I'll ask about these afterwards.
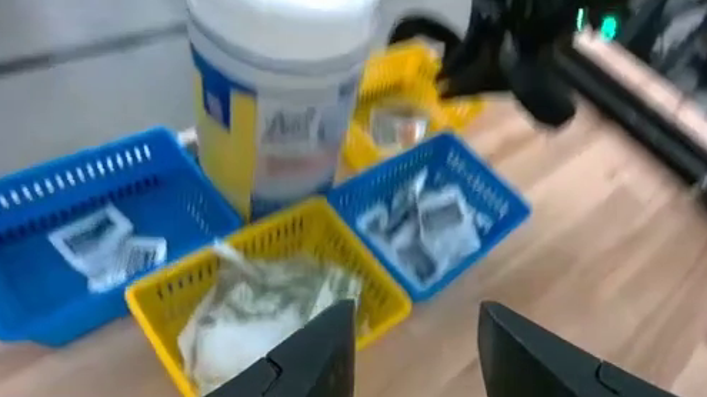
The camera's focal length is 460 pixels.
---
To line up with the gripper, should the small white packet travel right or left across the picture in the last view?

Right

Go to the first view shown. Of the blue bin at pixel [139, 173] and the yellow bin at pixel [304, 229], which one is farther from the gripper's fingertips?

The blue bin

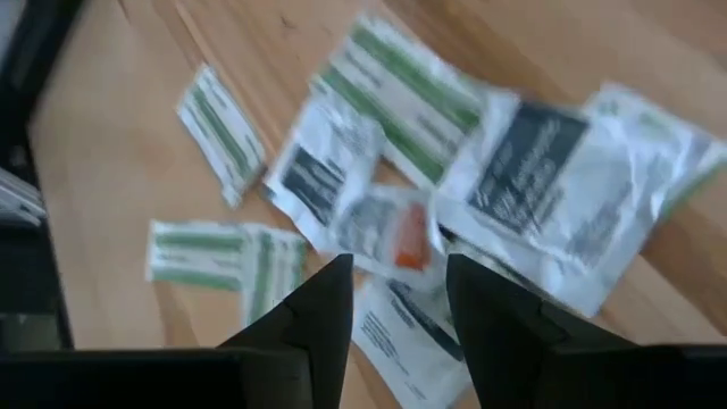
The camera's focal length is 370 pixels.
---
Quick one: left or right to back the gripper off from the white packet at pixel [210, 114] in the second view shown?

Right

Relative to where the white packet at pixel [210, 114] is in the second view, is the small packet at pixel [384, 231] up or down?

Down

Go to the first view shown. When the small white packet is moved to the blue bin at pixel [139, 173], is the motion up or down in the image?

Up

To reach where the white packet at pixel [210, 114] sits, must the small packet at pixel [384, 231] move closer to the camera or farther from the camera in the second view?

Farther

